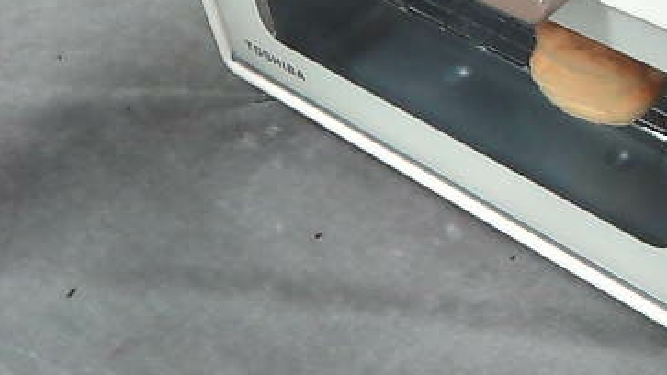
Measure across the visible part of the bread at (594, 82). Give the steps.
Physical size ≈ 5.0 cm
Endpoints: (531, 53), (647, 107)
Size in pixels = √((647 − 531)² + (107 − 53)²) = 128 px
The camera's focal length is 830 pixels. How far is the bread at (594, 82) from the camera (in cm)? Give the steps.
Depth = focal length × physical size ÷ size in pixels = 830 × 5.0 ÷ 128 = 32.4 cm
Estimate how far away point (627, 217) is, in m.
0.33
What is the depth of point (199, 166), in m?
0.45
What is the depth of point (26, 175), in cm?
45.4
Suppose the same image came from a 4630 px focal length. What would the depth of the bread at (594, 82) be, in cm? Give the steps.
Depth = focal length × physical size ÷ size in pixels = 4630 × 5.0 ÷ 128 = 180.9 cm
